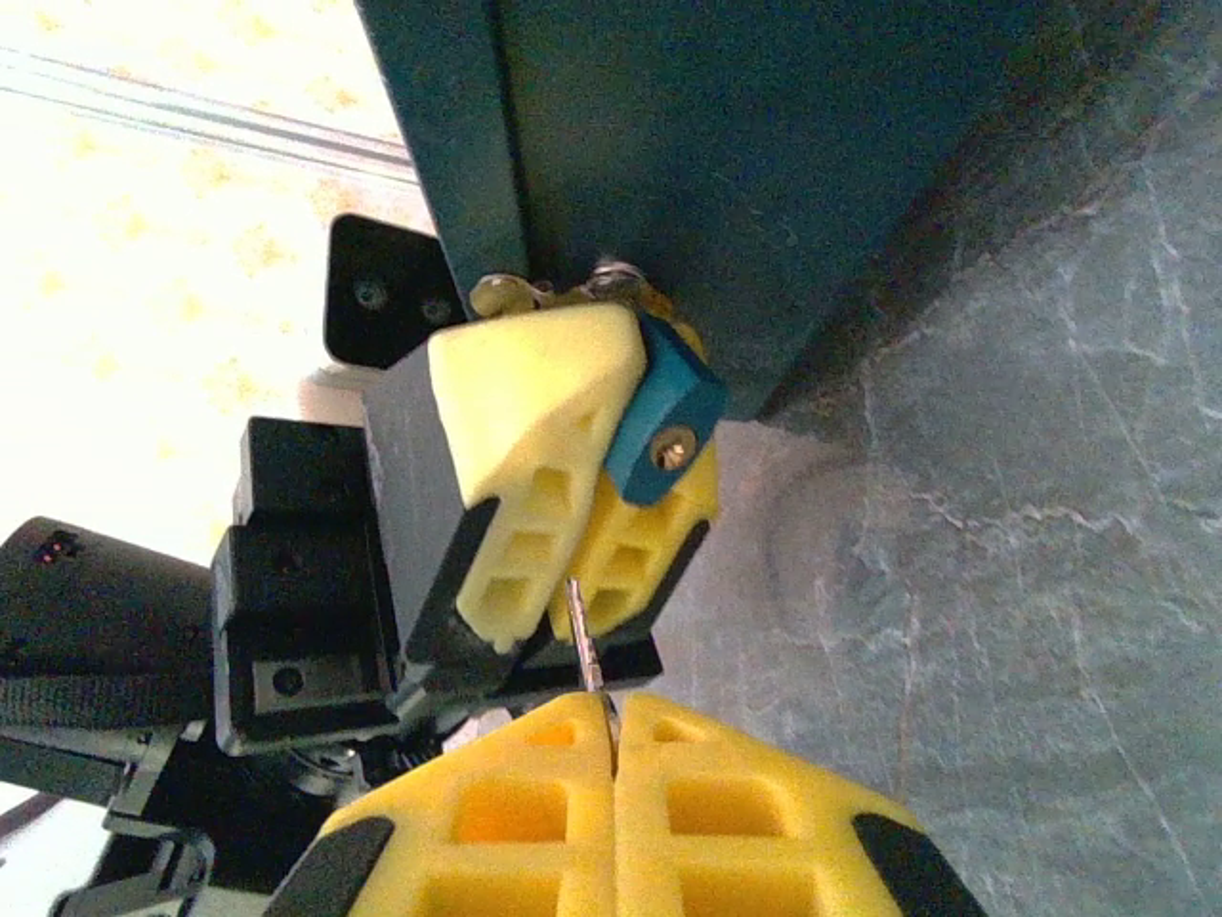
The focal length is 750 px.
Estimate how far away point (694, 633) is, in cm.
24.8
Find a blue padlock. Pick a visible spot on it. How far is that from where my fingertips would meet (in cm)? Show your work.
Where the fingertips would meet: pixel (621, 733), depth ≈ 9.3 cm
Blue padlock: pixel (667, 405), depth ≈ 11.9 cm
Forward = object depth - fingertip depth = 11.9 - 9.3 = 2.6 cm
Right of the fingertips ≈ 0.7 cm
Down from the fingertips ≈ -4.3 cm
Total distance = sqrt(forward^2 + right^2 + down^2) = sqrt(2.6^2 + 0.7^2 + (-4.3)^2) = 5.1 cm
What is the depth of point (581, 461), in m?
0.126
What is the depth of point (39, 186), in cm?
70.7
